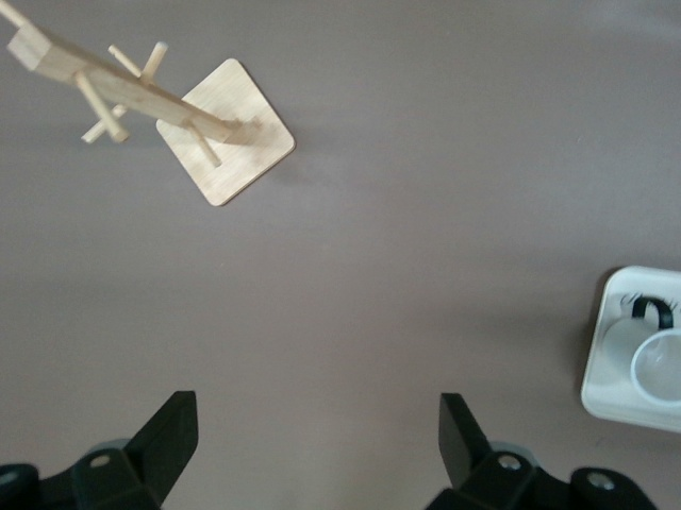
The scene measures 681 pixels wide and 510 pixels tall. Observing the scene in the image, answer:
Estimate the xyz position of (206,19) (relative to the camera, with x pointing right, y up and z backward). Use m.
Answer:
(-0.203, 0.356, -0.606)

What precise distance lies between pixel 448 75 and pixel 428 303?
325mm

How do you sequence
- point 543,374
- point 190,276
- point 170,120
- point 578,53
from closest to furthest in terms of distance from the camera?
point 170,120
point 578,53
point 543,374
point 190,276

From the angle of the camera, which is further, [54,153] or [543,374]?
[54,153]

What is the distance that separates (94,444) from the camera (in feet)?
2.347

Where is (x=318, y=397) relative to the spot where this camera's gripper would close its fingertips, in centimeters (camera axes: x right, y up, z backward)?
(-3.0, -15.7, -48.8)

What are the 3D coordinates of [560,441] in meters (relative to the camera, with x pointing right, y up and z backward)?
(0.324, -0.273, -0.612)

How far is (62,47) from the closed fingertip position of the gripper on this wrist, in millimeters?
321

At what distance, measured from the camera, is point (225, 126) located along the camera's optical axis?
0.581m

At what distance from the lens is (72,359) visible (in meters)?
0.701

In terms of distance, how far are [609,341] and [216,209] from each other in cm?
60.1

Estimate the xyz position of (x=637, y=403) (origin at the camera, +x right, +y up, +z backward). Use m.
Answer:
(0.421, -0.206, -0.585)

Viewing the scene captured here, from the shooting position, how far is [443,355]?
2.032 ft

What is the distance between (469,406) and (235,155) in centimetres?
51.7

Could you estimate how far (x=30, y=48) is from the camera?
28.9 cm

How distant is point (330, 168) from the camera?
1.999 feet

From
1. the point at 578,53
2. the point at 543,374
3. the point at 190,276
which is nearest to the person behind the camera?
the point at 578,53

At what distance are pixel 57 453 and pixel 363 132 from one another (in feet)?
2.509

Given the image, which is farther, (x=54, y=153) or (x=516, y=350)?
(x=54, y=153)

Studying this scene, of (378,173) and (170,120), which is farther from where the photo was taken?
(378,173)

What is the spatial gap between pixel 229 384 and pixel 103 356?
22.5cm

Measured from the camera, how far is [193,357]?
672 millimetres

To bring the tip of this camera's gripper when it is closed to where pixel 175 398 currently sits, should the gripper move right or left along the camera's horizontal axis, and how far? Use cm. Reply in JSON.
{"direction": "left", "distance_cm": 4.9}

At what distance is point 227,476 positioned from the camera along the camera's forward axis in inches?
27.16

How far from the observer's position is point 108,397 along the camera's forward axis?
701 millimetres

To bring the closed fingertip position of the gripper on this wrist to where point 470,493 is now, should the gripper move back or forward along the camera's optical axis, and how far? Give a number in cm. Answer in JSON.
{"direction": "back", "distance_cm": 7.3}

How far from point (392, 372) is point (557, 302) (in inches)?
10.29
